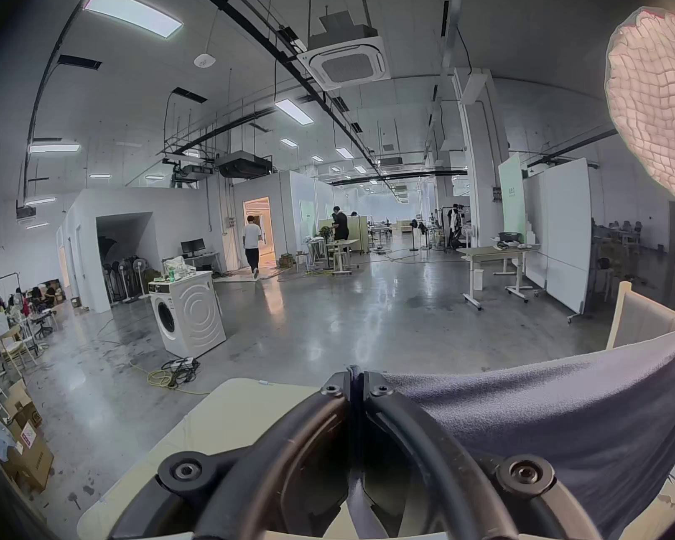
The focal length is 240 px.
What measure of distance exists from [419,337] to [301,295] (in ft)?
8.164

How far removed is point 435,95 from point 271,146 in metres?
4.988

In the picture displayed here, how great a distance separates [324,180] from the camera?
751.7 cm

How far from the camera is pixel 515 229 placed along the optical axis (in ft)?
10.058

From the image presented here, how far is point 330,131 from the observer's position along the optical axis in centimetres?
636.7

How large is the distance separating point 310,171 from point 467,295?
6.424 metres

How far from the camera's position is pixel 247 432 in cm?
72.6

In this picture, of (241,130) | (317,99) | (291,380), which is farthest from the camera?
(241,130)

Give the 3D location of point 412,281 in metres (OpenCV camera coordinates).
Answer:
(1.383, 0.213, 4.237)

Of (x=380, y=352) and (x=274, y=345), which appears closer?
(x=380, y=352)

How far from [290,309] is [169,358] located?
6.094 feet

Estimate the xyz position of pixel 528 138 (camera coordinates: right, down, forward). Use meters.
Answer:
(5.500, -3.926, 4.730)

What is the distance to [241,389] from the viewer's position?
1006 millimetres

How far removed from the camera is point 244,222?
716.1 centimetres

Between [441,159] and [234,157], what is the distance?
232.81 inches

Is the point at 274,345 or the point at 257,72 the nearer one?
the point at 274,345

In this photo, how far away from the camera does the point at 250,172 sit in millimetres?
6434

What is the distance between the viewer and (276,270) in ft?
21.993

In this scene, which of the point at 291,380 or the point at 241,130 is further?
the point at 241,130

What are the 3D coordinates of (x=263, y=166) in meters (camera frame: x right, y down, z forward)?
(-2.228, -3.029, 6.414)

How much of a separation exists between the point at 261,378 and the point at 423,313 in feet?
6.602

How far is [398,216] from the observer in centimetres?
662.9

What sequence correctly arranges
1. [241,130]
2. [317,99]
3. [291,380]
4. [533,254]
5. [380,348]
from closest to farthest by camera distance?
[291,380], [380,348], [533,254], [317,99], [241,130]
